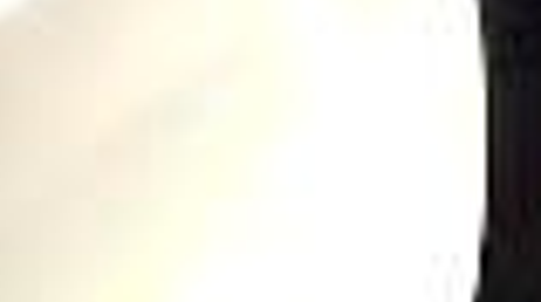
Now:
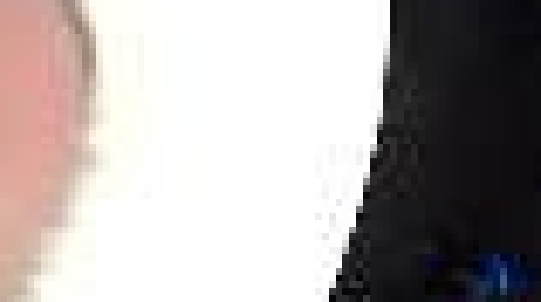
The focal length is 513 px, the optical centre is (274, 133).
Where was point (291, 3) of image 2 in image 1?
[366, 218]
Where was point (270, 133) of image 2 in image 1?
out of view
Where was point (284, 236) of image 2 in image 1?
out of view
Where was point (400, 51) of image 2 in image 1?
hidden
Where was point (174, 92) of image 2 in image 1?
out of view
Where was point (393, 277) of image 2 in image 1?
out of view
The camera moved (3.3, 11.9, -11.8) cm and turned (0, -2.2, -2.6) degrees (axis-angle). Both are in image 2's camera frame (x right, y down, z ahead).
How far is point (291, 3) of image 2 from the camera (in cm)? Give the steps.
Match in image 1: (366, 218)
Lens distortion: small
Corrected for the turn = (366, 218) rotated by (0, 2.2, 2.6) degrees = (382, 223)
Shift in y = 223 - 3 = 220 px
Pixels from centre = 223 - 133 = 90 px
Depth = (focal length · move down - pixels from centre · move ahead) / shift = (513 · 11.9 - 90 · (-11.8)) / 220 = (6104.7 - (-1062)) / 220 = 7166.7 / 220 = 32.6 cm
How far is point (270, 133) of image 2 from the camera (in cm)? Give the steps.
Match in image 1: out of view, so can't triangulate
Depth by eye ≈ 32.0 cm
